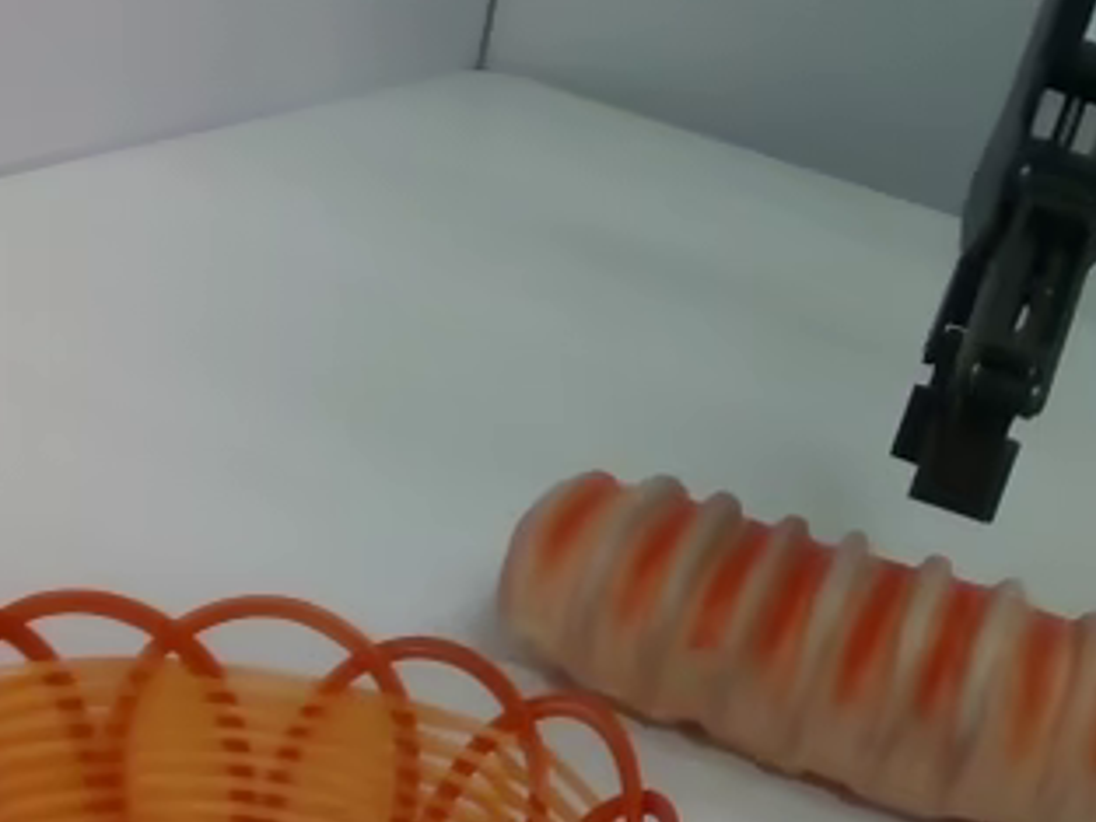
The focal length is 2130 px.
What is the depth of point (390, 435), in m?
0.541
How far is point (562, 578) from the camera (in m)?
0.435
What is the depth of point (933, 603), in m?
0.426
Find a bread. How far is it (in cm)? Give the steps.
Position in the image: (905, 683)
Opposite edges: (800, 771), (871, 558)
Apparent span = √((871 - 800)² + (771 - 558)²) = 225 px
Actual span ≈ 4.5 cm
Depth = focal length × actual span / apparent span = 2130 × 4.5 / 225 = 42.6 cm
